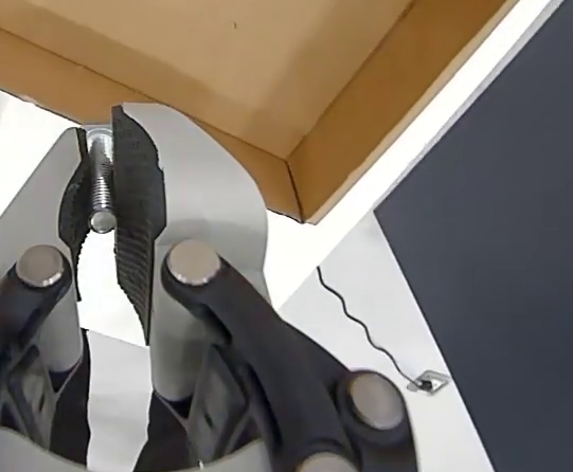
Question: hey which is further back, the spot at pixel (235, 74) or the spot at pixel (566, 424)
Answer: spot at pixel (566, 424)

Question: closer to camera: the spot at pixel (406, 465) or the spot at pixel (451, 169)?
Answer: spot at pixel (406, 465)

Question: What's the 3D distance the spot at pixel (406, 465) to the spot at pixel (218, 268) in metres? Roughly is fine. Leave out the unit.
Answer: 0.04

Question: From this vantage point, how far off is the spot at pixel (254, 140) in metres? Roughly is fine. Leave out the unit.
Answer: 0.35

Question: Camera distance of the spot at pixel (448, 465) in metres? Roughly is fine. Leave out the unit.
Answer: 2.38

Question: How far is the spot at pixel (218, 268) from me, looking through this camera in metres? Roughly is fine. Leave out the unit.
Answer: 0.09

